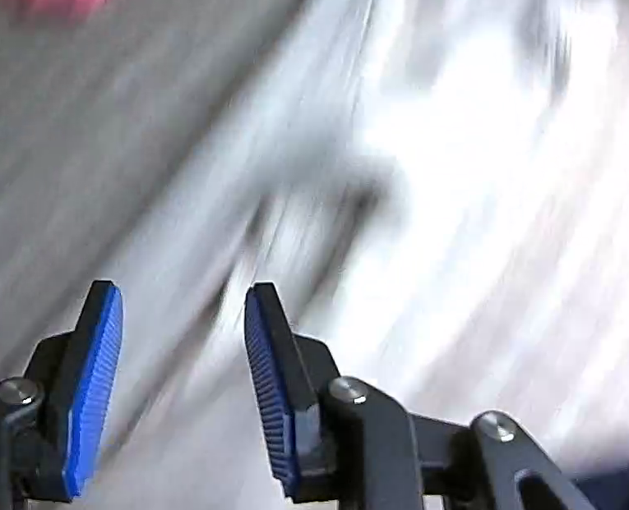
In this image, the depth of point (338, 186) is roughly 10.2 inches.
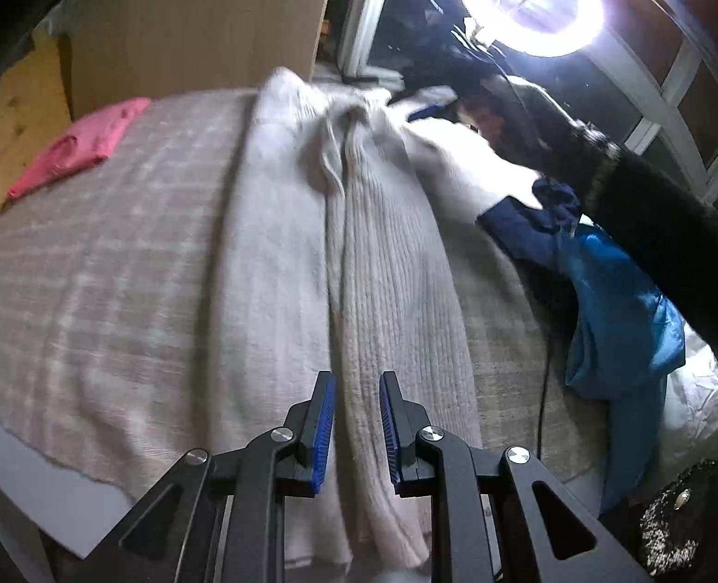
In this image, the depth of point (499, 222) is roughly 11.0 inches.
